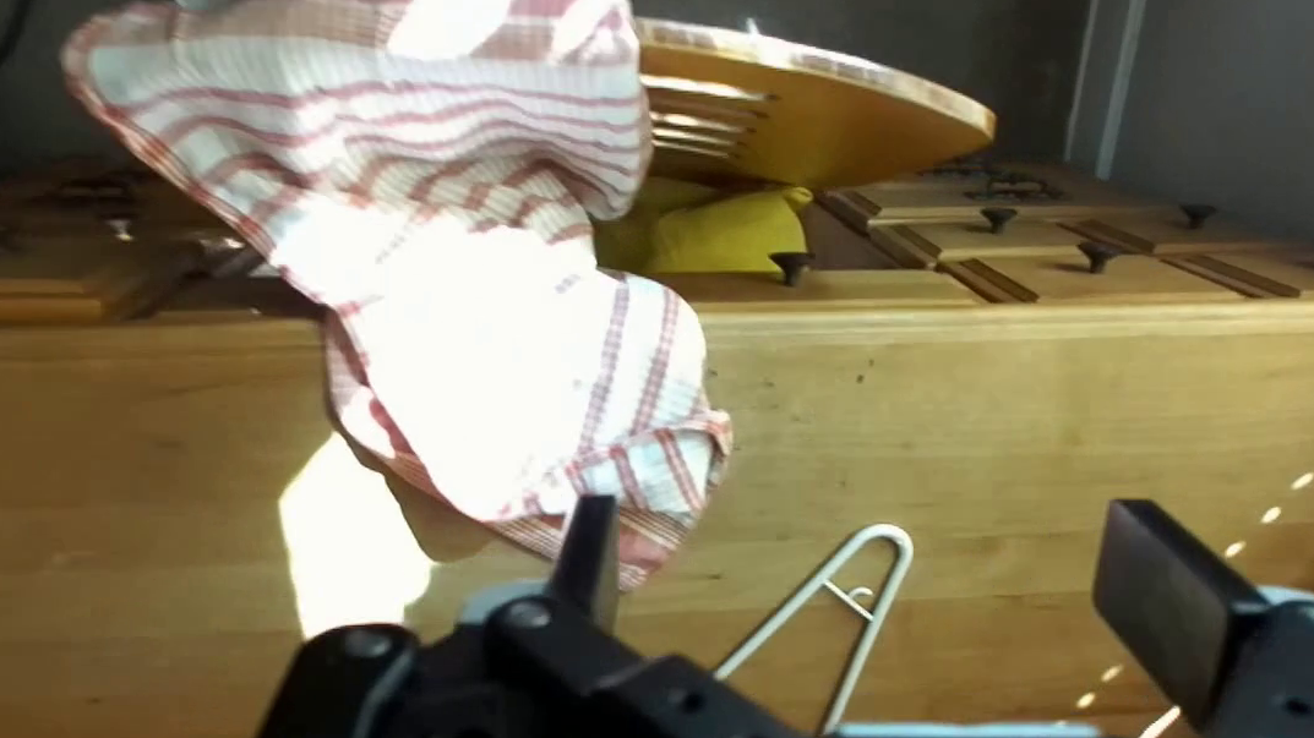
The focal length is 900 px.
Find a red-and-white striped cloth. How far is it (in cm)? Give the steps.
Position in the image: (403, 129)
Opposite edges: (327, 331), (638, 80)
Span in pixels = √((638 - 327)² + (331 - 80)²) = 400 px
Real span ≈ 21.1 cm
Depth = focal length × real span / span in pixels = 900 × 21.1 / 400 = 47.5 cm
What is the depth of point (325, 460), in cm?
50.9
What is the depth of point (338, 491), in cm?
51.8
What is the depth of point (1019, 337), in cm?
53.2
